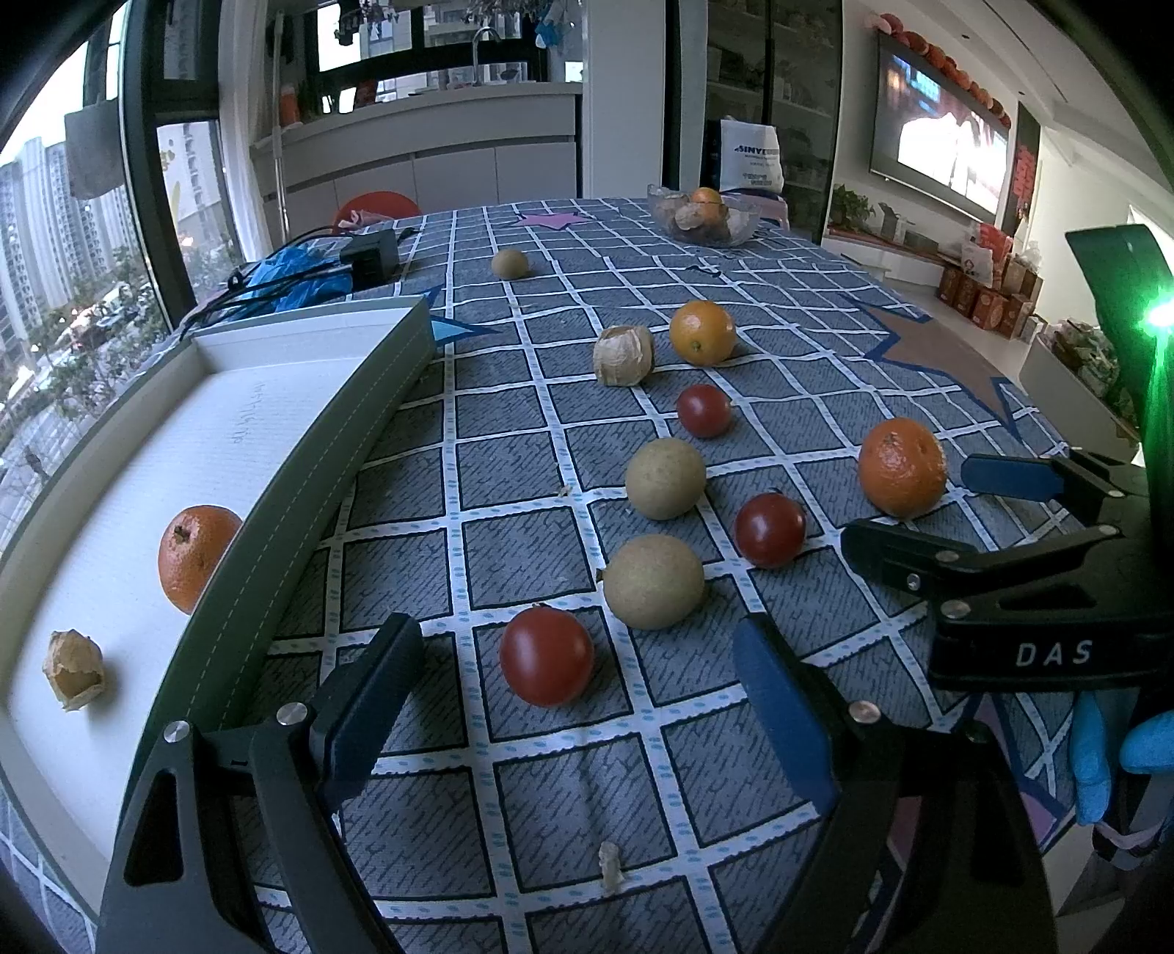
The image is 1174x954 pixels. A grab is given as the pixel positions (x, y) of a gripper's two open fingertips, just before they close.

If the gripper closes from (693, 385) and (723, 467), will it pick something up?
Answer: Yes

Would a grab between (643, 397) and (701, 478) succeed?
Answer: No

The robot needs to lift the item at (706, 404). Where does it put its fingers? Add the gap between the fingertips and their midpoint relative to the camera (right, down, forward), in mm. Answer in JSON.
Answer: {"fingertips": [[660, 409], [743, 431]], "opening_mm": 36, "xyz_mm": [51, -33, 179]}

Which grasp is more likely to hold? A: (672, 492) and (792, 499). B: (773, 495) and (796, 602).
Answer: B

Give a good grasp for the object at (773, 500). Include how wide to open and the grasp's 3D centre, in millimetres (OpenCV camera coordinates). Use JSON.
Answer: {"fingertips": [[700, 542], [823, 542]], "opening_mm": 44, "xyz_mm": [60, 13, 135]}

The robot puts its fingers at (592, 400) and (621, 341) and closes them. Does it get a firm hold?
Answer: Yes

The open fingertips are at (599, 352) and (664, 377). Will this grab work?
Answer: Yes

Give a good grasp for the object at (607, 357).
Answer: [[577, 373], [666, 364]]

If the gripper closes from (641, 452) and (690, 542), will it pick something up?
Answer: Yes

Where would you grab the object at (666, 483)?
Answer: [[602, 504], [719, 481]]

